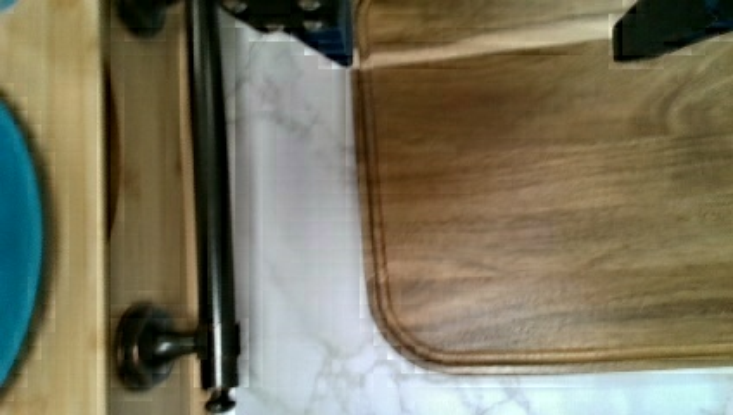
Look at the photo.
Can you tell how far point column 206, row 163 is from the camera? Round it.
31 centimeters.
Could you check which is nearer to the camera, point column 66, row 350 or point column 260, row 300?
Point column 66, row 350.
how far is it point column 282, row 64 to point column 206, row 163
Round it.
13 centimeters.
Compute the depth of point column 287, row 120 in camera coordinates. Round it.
41 centimeters.
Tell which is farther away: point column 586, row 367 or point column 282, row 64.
Point column 282, row 64.
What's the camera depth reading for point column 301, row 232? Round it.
39 centimeters.
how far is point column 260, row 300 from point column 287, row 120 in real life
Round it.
14 centimeters.
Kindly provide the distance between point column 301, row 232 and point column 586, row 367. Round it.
21 centimeters.
